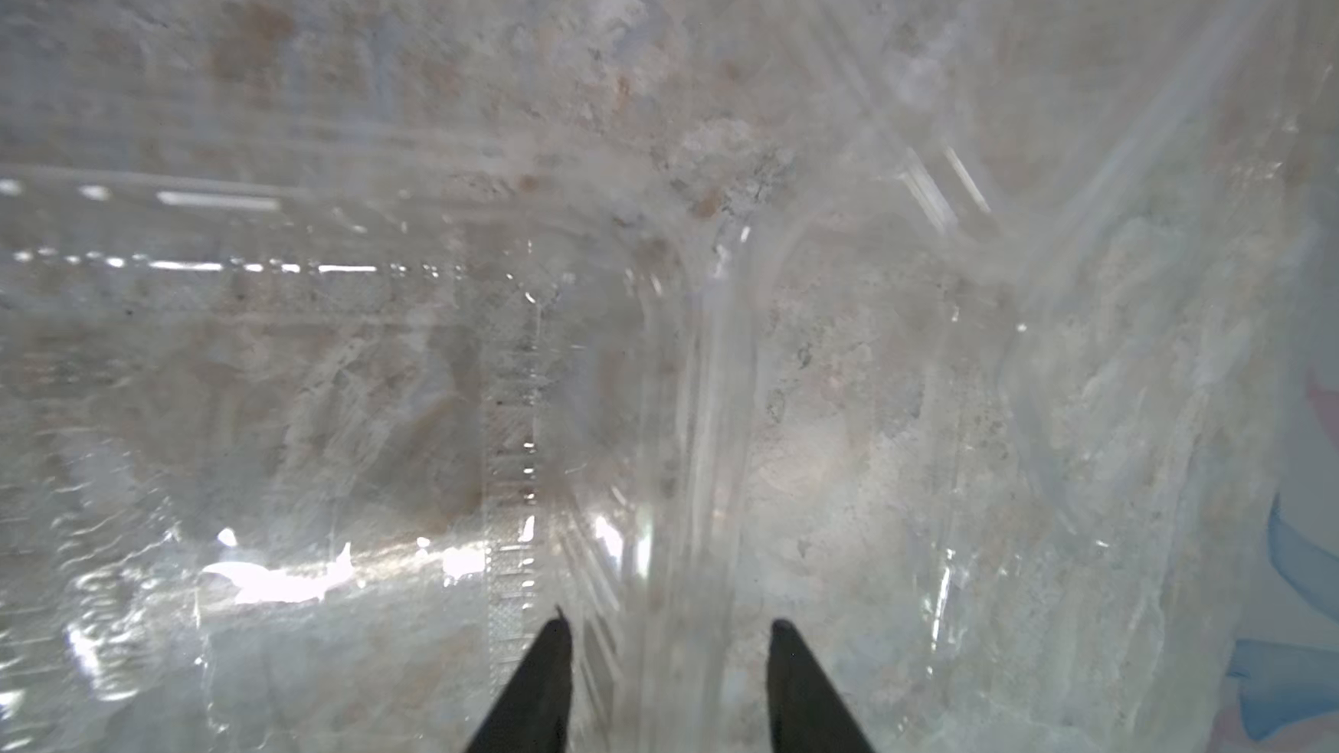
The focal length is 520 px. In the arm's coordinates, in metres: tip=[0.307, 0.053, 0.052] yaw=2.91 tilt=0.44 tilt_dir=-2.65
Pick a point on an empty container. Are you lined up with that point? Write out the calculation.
Empty container: pixel (332, 387)
Spot straight below the gripper: (626, 526)
Offset right in the image ≈ -0.062 m
Offset up in the image ≈ 0.041 m
Image right, in the arm's axes = (cos(yaw), sin(yaw)) = (cos(2.91), sin(2.91)) = (-0.973, 0.230)
Image up, in the arm's axes = (-sin(yaw), cos(yaw)) = (-0.230, -0.973)
Move = offset right × image right + offset up × image up = -0.062 × (-0.973, 0.230) + 0.041 × (-0.230, -0.973) = (0.051, -0.054) m
Goal = tip + move = (0.307, 0.053) + (0.051, -0.054) = (0.358, -0.001) m
Distance to move = √(0.051² + (-0.054)²) = 0.074 m
Lined up (within 0.02 m)? 0.074 ≥ 0.02, so no
